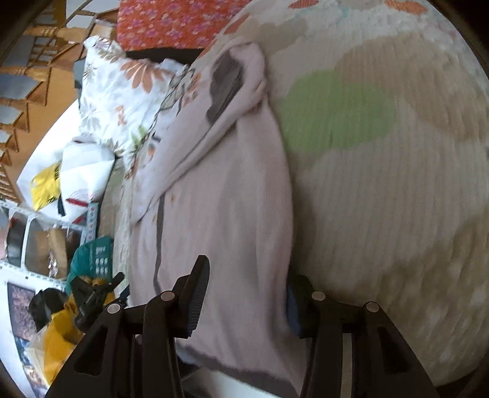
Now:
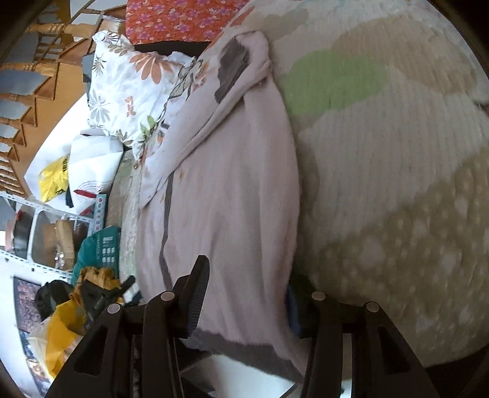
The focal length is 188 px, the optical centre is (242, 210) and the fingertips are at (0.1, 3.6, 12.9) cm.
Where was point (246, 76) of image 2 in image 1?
[240, 99]
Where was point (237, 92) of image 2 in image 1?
[229, 117]
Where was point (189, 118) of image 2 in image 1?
[181, 135]
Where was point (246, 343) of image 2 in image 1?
[242, 369]
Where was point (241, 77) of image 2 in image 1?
[234, 99]
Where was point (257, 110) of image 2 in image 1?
[251, 141]
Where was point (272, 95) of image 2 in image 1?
[268, 123]
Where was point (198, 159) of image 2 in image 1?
[190, 184]
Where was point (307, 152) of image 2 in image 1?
[305, 197]
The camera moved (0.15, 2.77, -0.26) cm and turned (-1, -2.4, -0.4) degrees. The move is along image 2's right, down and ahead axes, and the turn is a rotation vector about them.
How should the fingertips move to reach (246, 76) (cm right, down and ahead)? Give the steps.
Match in image 1: (240, 99)
Lens distortion: too large to triangulate
Estimated depth ≈ 16.1 cm
Right of the camera ≈ 0.4 cm
Down from the camera ≈ -14.0 cm
From the fingertips = (right, down, depth) - fingertips = (0.4, -14.0, 16.1) - (0.1, 3.6, 12.9) = (0.3, -17.6, 3.2) cm
Between the fingers? no
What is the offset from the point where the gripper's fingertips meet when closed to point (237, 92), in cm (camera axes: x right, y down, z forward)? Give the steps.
Match in image 1: (229, 117)
Lens distortion: too large to triangulate
Estimated depth ≈ 17.1 cm
Right of the camera ≈ -0.6 cm
Down from the camera ≈ -12.5 cm
From the fingertips = (right, down, depth) - fingertips = (-0.6, -12.5, 17.1) - (0.1, 3.6, 12.9) = (-0.7, -16.1, 4.2) cm
Between the fingers? no
